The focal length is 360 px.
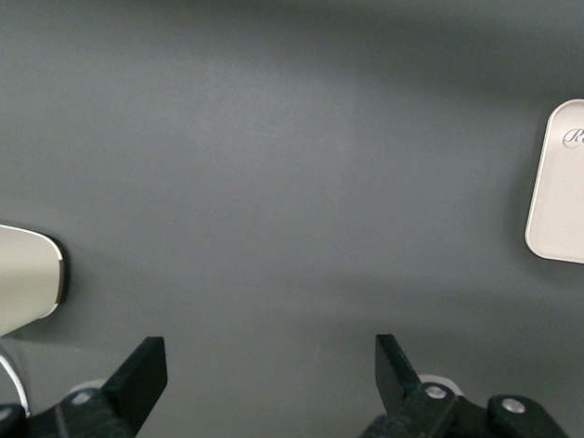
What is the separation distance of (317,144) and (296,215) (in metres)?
0.107

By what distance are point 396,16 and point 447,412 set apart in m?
0.524

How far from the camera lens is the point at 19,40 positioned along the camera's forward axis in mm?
524

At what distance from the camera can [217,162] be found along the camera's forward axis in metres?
0.525

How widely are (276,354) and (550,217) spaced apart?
443 mm

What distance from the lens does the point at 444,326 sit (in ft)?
1.731

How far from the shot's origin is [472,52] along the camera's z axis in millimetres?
489

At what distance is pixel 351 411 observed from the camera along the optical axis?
549 millimetres

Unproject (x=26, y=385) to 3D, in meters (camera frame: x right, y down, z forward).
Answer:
(-0.431, 0.270, 0.579)

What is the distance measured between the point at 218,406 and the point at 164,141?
0.418 meters

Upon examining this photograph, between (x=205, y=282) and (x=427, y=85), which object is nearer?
(x=427, y=85)

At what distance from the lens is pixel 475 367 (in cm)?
53.1

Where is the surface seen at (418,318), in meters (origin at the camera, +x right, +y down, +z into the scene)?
(0.187, 0.148, 0.529)

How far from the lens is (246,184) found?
0.525 m

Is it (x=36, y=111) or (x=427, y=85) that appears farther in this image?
(x=36, y=111)

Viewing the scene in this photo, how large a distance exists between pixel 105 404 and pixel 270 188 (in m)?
0.430

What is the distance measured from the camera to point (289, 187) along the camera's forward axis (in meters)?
0.522

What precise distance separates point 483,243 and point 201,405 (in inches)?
19.50

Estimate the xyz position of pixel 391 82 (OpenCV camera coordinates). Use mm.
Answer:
(138, -190, 499)

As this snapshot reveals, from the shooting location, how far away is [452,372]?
533 millimetres
